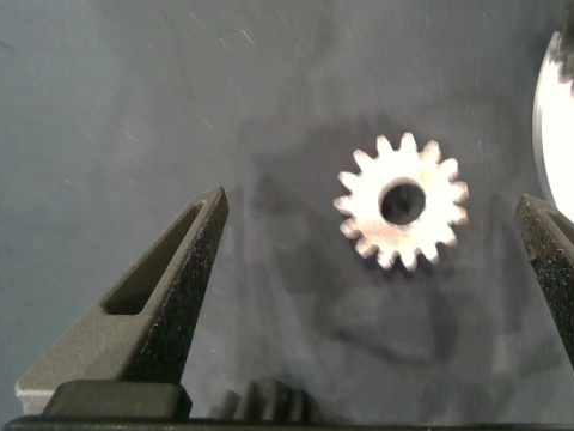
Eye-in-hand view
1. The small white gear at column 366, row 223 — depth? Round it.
12 centimeters
